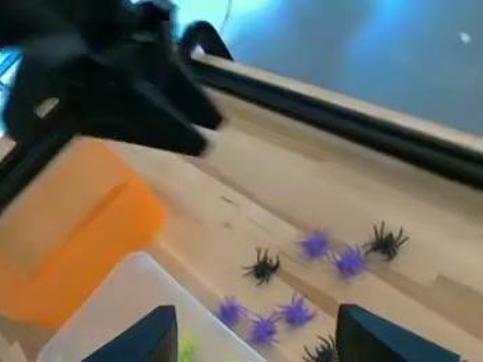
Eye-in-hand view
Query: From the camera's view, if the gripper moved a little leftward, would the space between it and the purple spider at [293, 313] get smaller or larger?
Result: larger
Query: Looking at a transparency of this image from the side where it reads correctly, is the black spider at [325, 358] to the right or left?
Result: right
